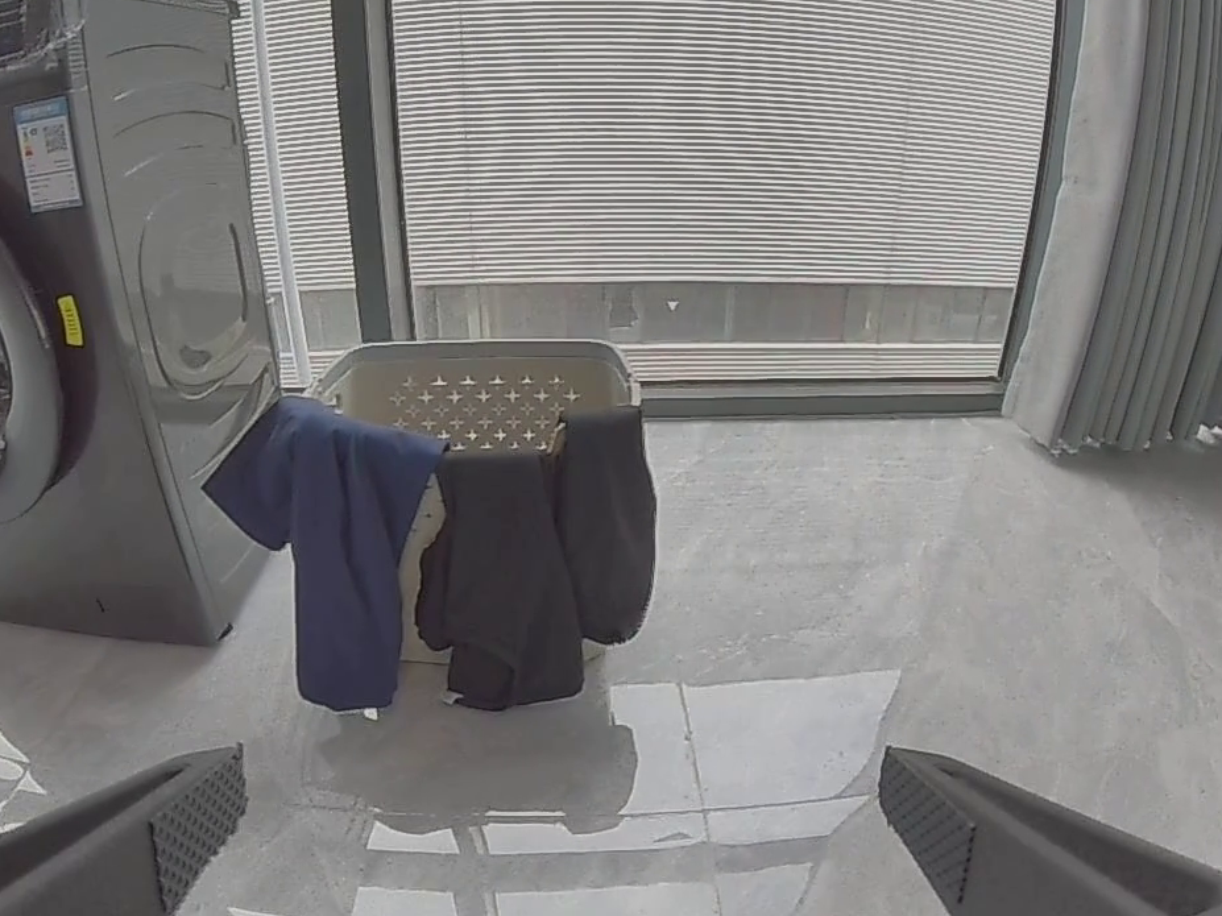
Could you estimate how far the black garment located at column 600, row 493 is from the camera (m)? 0.675 metres
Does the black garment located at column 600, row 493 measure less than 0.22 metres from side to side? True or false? true
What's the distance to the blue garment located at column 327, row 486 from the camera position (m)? 0.665 metres
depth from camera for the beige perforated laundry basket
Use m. 0.931 metres
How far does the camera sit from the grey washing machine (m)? 0.577 metres
